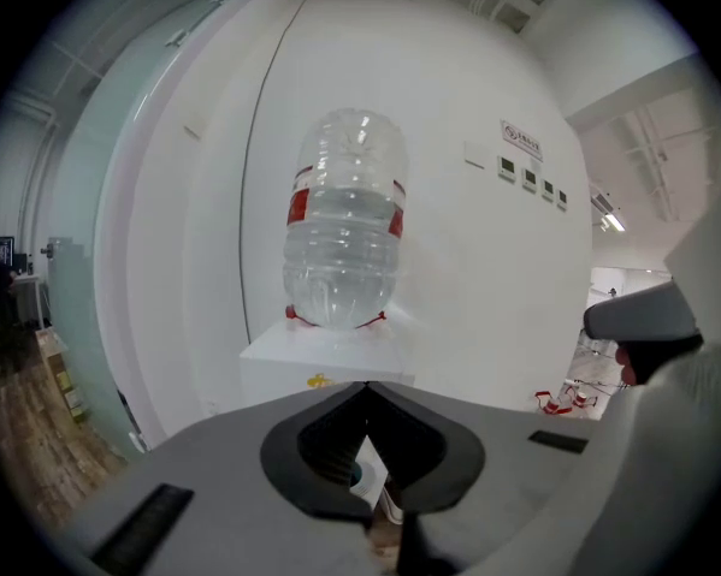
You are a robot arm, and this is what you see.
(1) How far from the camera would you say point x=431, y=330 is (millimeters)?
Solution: about 587 mm
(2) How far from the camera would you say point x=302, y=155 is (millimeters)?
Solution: about 308 mm
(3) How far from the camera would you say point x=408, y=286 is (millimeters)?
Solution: about 565 mm
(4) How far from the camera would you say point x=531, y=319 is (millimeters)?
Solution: about 614 mm
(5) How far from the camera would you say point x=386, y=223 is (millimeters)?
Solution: about 314 mm
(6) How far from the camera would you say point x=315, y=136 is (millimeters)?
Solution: about 293 mm
